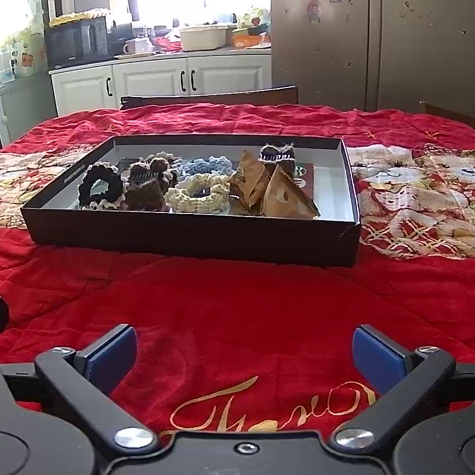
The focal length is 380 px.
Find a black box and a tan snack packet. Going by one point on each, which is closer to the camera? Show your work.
Black box: at (328, 239), depth ≈ 28.8 cm
Tan snack packet: at (252, 177), depth ≈ 36.4 cm
Comparison: 28.8 < 36.4
Closer: black box
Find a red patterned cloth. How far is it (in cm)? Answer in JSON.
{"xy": [213, 364], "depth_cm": 22.1}
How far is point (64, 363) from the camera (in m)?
0.080
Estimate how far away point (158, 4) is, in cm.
206.0
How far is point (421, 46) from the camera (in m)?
1.269
